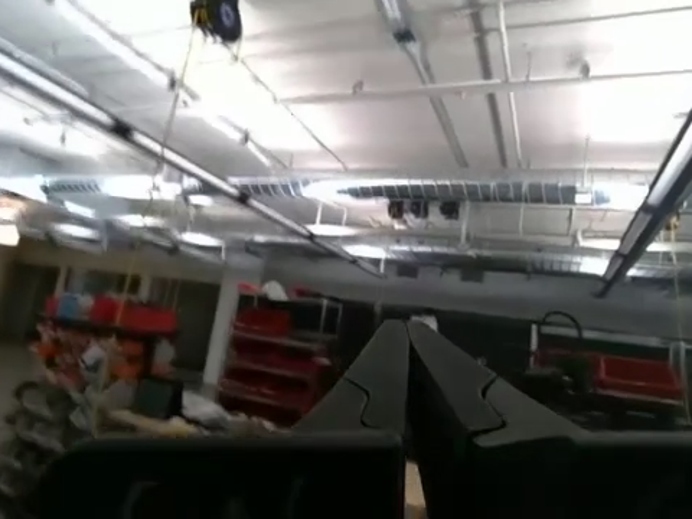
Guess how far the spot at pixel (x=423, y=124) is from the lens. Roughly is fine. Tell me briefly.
Depth: 3.4 metres.
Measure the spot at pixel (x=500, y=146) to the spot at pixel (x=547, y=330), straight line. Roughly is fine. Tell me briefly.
About 2.2 metres, straight-line.
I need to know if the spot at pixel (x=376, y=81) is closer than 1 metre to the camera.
no
